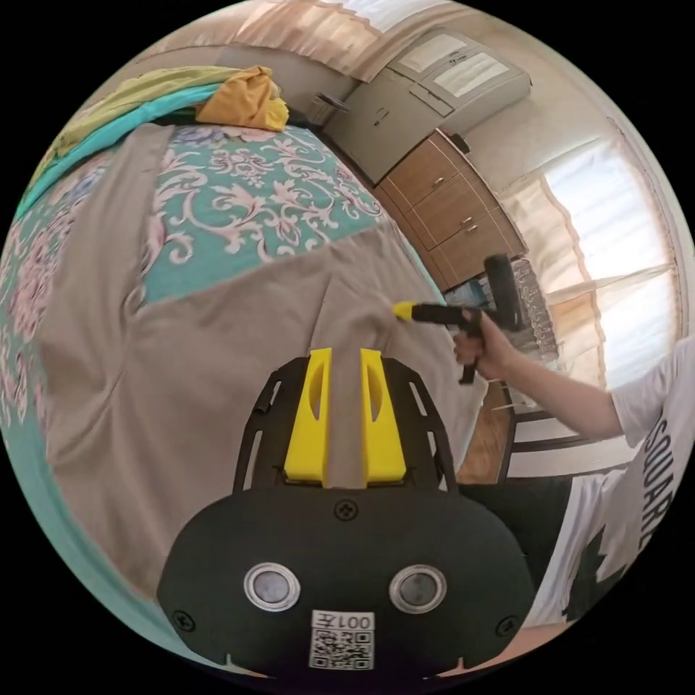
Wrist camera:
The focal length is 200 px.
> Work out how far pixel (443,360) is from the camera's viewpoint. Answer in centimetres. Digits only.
38.0
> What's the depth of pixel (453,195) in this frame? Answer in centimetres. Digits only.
124.4
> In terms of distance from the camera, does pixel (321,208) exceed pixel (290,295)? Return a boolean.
true
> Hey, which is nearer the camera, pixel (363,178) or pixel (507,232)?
pixel (507,232)
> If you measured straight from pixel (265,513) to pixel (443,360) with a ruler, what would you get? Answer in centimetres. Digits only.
39.7
